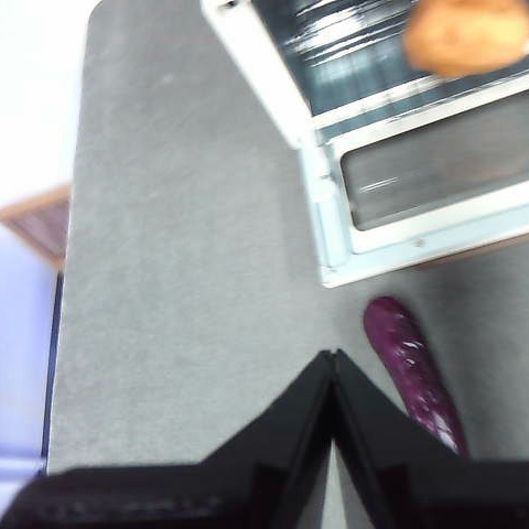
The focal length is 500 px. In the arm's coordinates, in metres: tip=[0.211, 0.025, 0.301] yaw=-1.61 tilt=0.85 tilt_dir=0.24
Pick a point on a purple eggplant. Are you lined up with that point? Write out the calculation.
Purple eggplant: pixel (413, 376)
Spot straight below the gripper: (454, 468)
Gap right in the picture ≈ -0.018 m
Gap up in the picture ≈ 0.061 m
Picture right, in the arm's axes = (cos(yaw), sin(yaw)) = (cos(-1.61), sin(-1.61)) = (-0.039, -0.999)
Picture up, in the arm's axes = (-sin(yaw), cos(yaw)) = (0.999, -0.039)
Move = gap right * picture right + gap up * picture up = -0.018 * (-0.039, -0.999) + 0.061 * (0.999, -0.039) = (0.062, 0.016) m
Goal = tip + move = (0.211, 0.025) + (0.062, 0.016) = (0.273, 0.041) m
Length of the move = sqrt(0.062^2 + 0.016^2) = 0.064 m
Lined up (within 0.02 m)? 0.064 >= 0.02, so no
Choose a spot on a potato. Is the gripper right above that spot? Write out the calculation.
Potato: pixel (468, 33)
Spot straight below the gripper: (454, 468)
Gap right in the picture ≈ 0.055 m
Gap up in the picture ≈ 0.264 m
Picture right, in the arm's axes = (cos(yaw), sin(yaw)) = (cos(-1.61), sin(-1.61)) = (-0.039, -0.999)
Picture up, in the arm's axes = (-sin(yaw), cos(yaw)) = (0.999, -0.039)
Move = gap right * picture right + gap up * picture up = 0.055 * (-0.039, -0.999) + 0.264 * (0.999, -0.039) = (0.262, -0.065) m
Goal = tip + move = (0.211, 0.025) + (0.262, -0.065) = (0.473, -0.040) m
Length of the move = sqrt(0.262^2 + (-0.065)^2) = 0.270 m
Lined up (within 0.02 m)? 0.270 >= 0.02, so no
